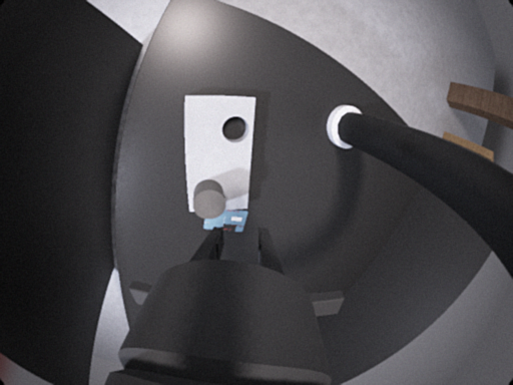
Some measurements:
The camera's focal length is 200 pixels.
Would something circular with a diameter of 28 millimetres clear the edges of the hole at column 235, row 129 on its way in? Yes.
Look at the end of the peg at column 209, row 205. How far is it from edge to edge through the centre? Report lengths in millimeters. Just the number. 54
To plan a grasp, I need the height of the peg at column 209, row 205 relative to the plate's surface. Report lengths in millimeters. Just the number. 42
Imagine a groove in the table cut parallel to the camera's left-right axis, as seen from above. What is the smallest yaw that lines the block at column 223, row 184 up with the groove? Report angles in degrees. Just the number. 85
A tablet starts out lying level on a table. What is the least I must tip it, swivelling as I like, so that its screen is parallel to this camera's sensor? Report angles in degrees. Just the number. 31
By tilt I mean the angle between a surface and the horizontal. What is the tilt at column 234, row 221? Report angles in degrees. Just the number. 0
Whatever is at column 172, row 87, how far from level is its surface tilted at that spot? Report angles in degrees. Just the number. 0
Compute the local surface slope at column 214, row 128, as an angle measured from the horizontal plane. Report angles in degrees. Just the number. 0
